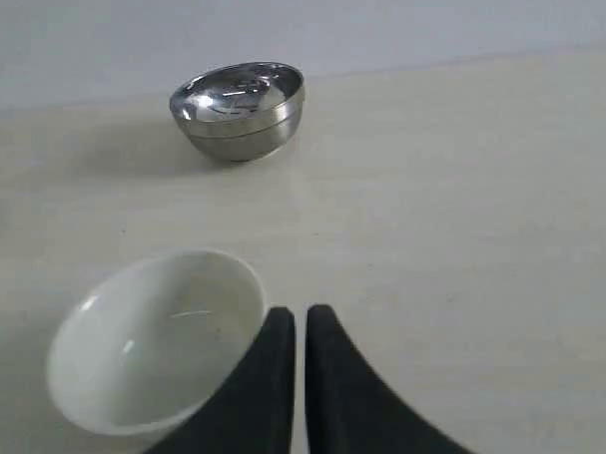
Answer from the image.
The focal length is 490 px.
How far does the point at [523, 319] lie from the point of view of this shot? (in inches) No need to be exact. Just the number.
12
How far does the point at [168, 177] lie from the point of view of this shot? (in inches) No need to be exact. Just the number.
20
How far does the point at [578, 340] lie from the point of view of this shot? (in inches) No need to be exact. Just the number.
12
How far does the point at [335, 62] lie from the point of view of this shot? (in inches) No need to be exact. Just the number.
25
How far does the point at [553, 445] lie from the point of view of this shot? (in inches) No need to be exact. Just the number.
10
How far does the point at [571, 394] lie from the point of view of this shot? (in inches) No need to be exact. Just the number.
11
